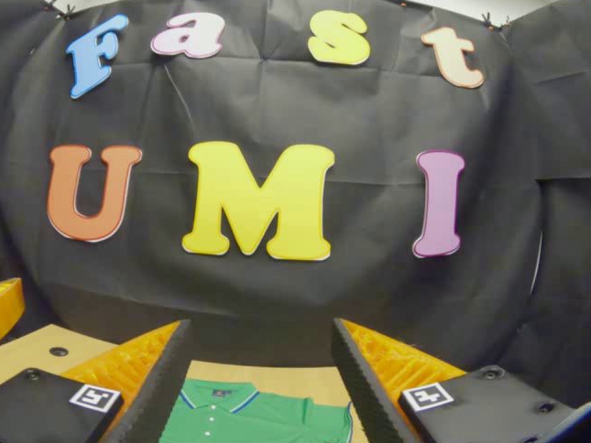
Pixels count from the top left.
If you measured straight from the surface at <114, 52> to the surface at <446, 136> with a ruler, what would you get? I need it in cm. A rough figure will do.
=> They're about 104 centimetres apart.
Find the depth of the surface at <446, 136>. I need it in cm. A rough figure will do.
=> That's 73 centimetres.
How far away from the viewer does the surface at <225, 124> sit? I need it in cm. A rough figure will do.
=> 69 centimetres from the camera.
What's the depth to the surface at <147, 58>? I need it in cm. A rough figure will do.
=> The surface at <147, 58> sits about 65 centimetres away.
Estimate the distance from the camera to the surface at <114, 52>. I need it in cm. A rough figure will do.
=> About 63 centimetres from the camera.
